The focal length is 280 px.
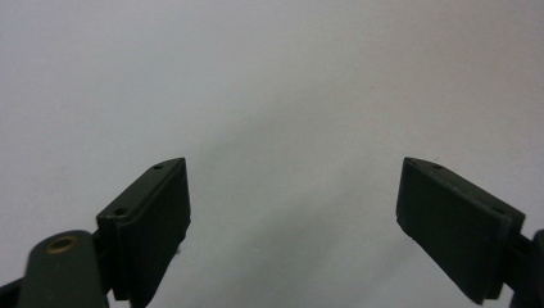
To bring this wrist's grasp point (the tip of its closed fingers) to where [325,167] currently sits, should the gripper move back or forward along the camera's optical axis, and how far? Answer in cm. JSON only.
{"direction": "forward", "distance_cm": 3.9}

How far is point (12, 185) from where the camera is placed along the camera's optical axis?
6.57 inches

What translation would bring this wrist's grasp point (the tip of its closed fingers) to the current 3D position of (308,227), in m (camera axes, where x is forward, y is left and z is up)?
(0.024, -0.008, -0.029)

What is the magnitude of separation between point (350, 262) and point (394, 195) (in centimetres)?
4.1

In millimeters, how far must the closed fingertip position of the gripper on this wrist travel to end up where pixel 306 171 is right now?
40

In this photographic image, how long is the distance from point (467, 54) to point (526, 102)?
45mm

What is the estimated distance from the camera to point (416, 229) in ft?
0.294

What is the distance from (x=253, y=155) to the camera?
0.525 ft

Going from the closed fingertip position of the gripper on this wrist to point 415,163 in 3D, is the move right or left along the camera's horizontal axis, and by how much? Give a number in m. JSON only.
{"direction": "right", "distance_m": 0.036}

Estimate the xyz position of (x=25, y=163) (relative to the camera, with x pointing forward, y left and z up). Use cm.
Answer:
(17.4, 15.6, -0.6)

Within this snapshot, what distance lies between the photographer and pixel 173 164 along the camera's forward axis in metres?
0.091

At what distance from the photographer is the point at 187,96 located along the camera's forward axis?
0.614ft

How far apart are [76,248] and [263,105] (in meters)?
0.132

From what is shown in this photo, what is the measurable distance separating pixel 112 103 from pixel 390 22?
0.206 metres

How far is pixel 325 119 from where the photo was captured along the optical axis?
0.167 meters

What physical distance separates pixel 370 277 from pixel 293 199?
5.0cm

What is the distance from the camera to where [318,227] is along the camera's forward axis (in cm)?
13.7

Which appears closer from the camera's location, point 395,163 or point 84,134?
point 395,163

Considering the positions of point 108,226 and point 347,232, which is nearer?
point 108,226

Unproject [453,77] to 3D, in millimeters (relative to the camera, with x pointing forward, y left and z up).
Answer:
(173, -113, 48)

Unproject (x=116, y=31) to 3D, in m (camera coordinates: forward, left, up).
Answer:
(0.231, 0.130, 0.103)

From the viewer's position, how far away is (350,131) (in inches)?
6.35

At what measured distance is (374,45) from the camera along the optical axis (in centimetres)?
19.2

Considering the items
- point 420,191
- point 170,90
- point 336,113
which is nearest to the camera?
point 420,191

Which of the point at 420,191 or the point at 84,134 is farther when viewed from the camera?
the point at 84,134

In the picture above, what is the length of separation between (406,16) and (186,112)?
0.172m

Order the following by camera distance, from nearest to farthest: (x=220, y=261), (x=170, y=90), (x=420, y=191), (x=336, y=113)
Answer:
1. (x=420, y=191)
2. (x=220, y=261)
3. (x=336, y=113)
4. (x=170, y=90)
